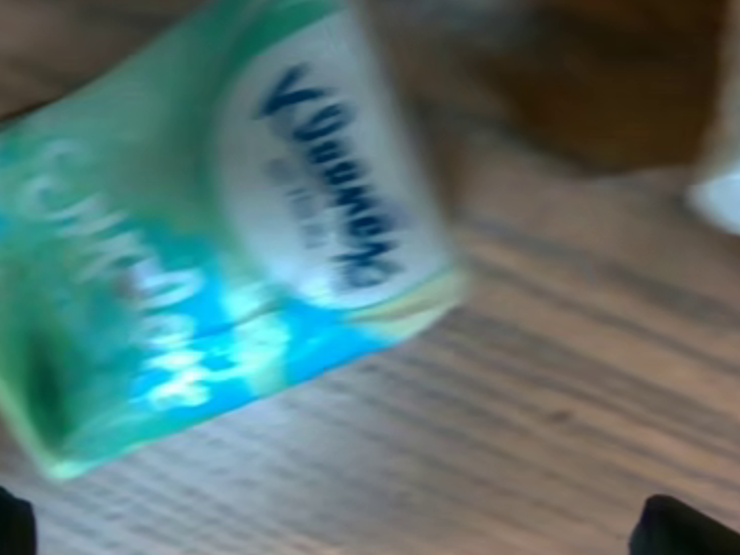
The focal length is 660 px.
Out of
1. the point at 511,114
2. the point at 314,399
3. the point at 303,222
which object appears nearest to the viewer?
the point at 303,222

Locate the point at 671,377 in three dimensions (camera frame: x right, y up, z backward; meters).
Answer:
(0.059, -0.020, -0.132)

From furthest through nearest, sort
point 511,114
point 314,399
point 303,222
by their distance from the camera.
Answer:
point 314,399
point 511,114
point 303,222

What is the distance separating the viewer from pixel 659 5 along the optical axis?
0.104m

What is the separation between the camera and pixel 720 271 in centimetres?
12.3

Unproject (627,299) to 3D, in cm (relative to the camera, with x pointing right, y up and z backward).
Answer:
(4.7, -0.4, -12.5)

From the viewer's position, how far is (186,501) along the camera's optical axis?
0.474 ft

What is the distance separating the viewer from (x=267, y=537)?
0.490 ft

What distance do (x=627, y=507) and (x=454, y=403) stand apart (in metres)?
0.048

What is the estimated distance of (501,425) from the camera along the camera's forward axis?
5.38 inches

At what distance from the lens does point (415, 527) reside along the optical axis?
0.149m

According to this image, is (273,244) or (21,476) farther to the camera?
(21,476)

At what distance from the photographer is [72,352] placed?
0.093 metres

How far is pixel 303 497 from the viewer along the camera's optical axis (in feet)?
0.473

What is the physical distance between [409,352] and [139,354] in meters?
0.055

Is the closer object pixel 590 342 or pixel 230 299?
pixel 230 299

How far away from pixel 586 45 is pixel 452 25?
0.021m

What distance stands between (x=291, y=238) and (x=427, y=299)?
21mm

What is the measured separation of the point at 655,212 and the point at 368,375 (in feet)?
0.196

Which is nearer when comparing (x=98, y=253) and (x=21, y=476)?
(x=98, y=253)

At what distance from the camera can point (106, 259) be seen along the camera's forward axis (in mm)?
87

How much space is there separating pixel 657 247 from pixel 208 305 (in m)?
0.080

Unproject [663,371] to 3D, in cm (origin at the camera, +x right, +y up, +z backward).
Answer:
(5.7, -1.8, -13.2)
